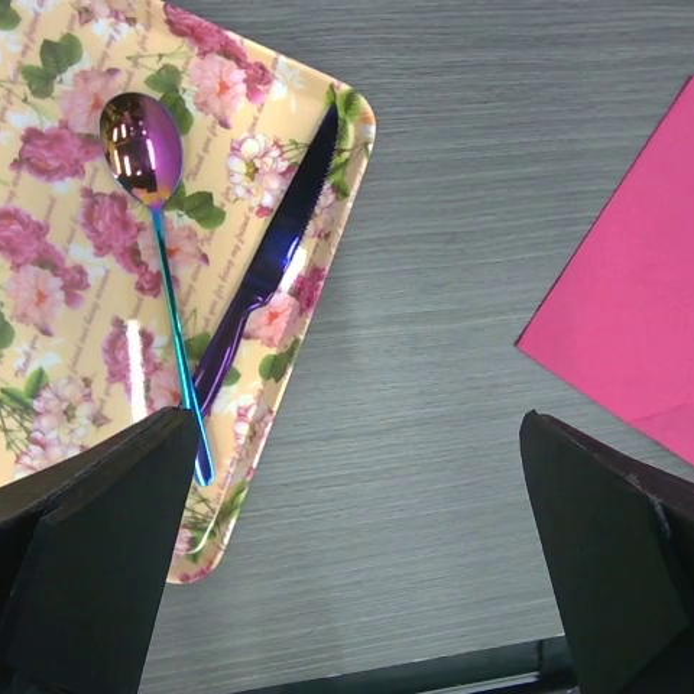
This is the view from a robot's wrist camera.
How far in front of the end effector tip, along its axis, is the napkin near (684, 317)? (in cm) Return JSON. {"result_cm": 17}
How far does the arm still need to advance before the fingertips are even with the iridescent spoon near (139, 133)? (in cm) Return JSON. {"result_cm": 17}
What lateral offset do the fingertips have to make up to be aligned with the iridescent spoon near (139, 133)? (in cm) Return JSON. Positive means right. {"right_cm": -11}
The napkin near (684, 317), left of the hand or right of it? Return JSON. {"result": "right"}
